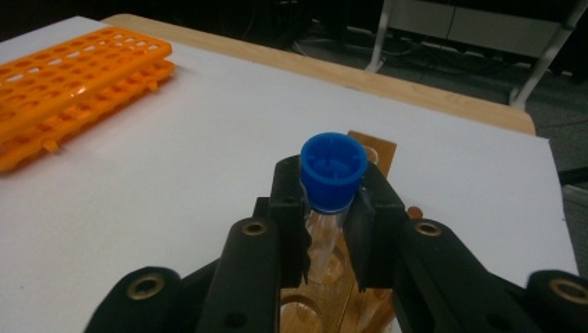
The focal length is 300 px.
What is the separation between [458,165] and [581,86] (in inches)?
78.31

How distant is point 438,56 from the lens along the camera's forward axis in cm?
187.4

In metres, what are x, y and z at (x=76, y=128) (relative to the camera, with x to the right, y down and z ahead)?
(-0.234, -0.041, 0.323)

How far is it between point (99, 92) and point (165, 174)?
5.11 inches

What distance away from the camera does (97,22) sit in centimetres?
55.9

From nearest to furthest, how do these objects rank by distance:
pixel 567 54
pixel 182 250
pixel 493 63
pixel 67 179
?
pixel 182 250 < pixel 67 179 < pixel 567 54 < pixel 493 63

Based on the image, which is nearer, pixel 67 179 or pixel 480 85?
pixel 67 179

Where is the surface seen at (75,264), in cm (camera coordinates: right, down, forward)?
(-16.7, 7.5, 22.9)

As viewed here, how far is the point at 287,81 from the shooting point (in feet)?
1.400

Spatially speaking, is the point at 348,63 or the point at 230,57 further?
the point at 348,63

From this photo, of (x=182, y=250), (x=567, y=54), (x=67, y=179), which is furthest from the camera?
(x=567, y=54)

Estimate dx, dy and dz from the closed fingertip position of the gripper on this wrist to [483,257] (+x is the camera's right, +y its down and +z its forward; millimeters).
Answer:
(144, 67, 129)

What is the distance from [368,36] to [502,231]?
6.815 ft

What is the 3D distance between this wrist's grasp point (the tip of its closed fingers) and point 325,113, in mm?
275

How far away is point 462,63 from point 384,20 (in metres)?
0.647

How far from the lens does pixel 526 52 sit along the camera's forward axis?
139.3cm

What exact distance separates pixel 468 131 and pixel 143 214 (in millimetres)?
361

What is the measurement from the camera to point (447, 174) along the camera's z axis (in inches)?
12.03

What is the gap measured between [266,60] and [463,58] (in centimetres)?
180.9

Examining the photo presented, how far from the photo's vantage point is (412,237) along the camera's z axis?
0.068 meters

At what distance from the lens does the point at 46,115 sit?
0.292m

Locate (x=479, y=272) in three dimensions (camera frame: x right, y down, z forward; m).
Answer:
(0.035, 0.020, 0.057)

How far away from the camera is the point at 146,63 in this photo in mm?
369

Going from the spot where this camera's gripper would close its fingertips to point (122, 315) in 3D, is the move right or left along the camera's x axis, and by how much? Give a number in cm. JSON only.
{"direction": "left", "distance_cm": 3.8}

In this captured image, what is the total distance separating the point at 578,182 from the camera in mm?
1014

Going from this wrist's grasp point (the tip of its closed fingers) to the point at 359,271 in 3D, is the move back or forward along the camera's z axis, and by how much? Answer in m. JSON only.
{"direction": "back", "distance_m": 0.030}

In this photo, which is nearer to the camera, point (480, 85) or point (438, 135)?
point (438, 135)
